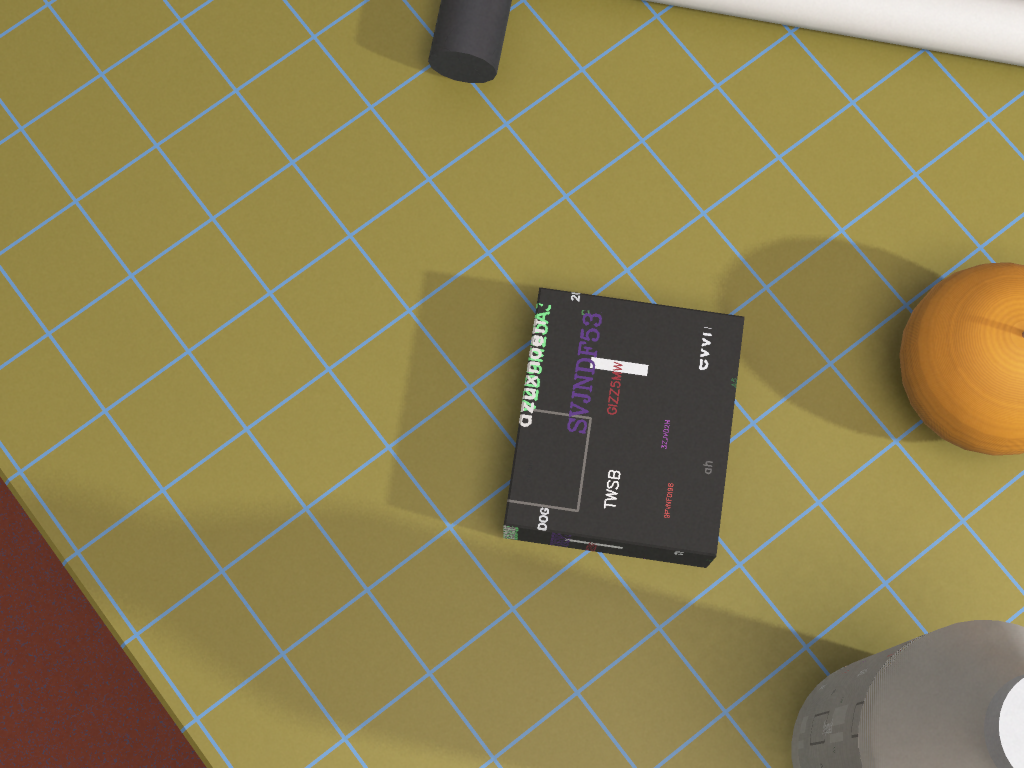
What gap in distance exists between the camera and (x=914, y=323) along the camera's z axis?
1.937 ft

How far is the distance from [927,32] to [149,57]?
30.2cm

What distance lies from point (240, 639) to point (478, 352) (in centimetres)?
13.7

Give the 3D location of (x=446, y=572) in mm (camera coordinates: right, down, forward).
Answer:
(-24, 69, 608)

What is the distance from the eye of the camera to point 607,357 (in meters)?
0.60

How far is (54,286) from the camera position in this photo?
634mm

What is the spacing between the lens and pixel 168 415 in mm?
622

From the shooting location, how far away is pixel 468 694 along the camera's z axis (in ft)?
1.96

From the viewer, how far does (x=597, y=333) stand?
599 mm

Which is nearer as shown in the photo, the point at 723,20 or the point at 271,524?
the point at 271,524

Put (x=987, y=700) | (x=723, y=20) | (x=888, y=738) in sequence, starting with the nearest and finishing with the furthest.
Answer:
(x=987, y=700)
(x=888, y=738)
(x=723, y=20)

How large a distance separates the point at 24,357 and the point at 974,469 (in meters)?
0.36

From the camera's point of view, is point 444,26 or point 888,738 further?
point 444,26

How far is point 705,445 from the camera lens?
0.59 metres

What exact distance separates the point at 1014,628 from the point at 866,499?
0.15m

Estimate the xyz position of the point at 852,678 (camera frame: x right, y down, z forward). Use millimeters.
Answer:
(107, 93, 526)

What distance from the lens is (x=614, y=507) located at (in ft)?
1.91
